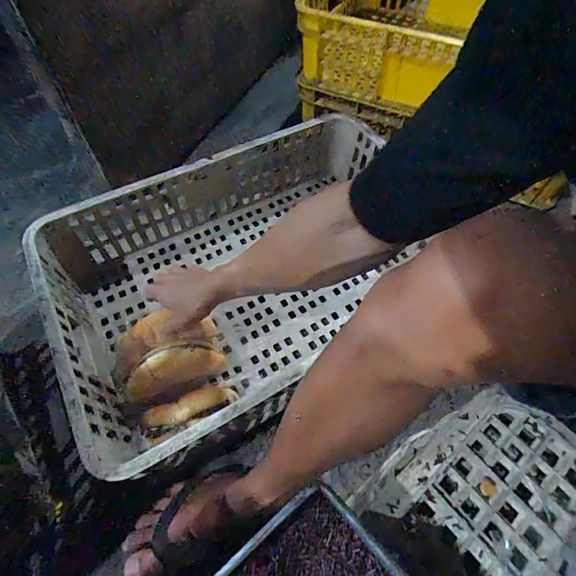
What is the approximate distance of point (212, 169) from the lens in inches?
25.47

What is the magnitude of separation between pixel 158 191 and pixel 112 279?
7.12 inches

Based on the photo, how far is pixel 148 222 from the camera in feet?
2.16

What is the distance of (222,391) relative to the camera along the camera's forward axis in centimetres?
52.7

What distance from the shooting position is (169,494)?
1.517 feet

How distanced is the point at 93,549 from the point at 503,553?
46.2 cm

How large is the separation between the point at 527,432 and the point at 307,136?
1.914 ft

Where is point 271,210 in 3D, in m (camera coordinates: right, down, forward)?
(-0.034, -0.161, 0.756)

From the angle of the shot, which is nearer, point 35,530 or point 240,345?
point 35,530

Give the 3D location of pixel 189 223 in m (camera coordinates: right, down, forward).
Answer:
(-0.189, -0.124, 0.702)

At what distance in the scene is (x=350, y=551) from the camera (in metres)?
0.24

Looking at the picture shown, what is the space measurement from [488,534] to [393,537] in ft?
0.25

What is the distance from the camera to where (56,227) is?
569 mm

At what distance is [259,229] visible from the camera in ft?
2.37

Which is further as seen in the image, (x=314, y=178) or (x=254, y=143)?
(x=314, y=178)

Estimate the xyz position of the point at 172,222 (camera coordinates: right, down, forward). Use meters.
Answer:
(-0.217, -0.124, 0.685)

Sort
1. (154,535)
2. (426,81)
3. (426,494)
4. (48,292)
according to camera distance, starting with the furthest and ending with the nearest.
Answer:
1. (426,81)
2. (48,292)
3. (154,535)
4. (426,494)

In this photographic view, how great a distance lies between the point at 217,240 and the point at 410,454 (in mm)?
514

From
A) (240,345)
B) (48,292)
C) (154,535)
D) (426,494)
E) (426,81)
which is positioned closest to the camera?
(426,494)

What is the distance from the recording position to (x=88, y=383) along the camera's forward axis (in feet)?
1.52

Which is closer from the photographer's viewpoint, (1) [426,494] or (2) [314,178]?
(1) [426,494]

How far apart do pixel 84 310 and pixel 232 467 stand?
0.34 m

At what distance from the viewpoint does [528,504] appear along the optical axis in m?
0.30
